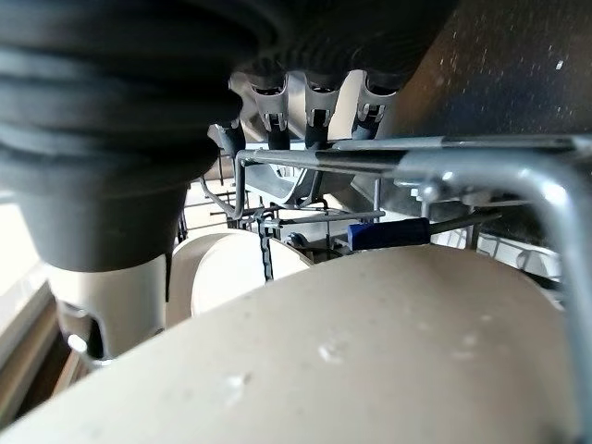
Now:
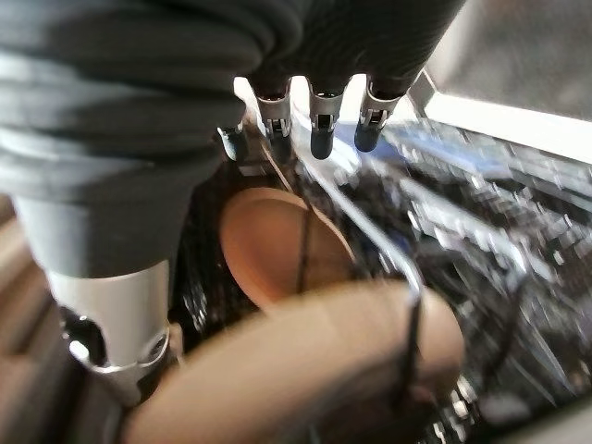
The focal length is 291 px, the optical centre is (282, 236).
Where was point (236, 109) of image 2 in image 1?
on the gripper
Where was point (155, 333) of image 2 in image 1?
on the gripper
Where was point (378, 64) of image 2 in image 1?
on the gripper
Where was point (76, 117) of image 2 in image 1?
on the gripper
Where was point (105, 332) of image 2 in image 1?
on the gripper
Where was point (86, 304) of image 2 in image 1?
on the gripper
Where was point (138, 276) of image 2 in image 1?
on the gripper
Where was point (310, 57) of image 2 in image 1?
on the gripper
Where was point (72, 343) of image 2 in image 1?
on the gripper
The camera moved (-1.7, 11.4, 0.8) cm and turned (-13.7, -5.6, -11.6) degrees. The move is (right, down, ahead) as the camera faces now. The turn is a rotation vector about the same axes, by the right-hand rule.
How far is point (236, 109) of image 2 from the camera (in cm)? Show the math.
Same point in image 1: it moves with the camera, so can't triangulate
Depth ~ 6.4 cm
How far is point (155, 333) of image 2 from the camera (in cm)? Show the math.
Same point in image 1: it moves with the camera, so can't triangulate
Depth ~ 8.8 cm
